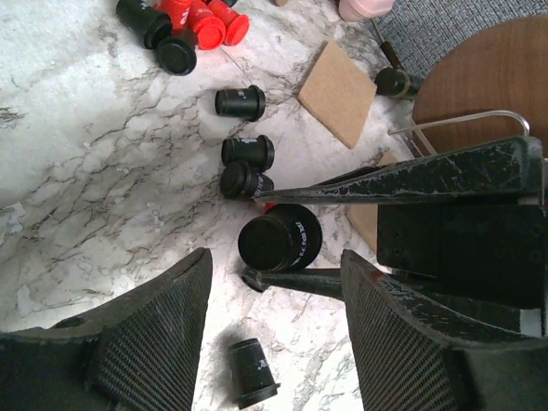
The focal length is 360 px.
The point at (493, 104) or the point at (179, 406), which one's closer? the point at (179, 406)
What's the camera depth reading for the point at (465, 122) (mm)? 477 millimeters
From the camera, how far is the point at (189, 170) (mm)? 322 millimeters
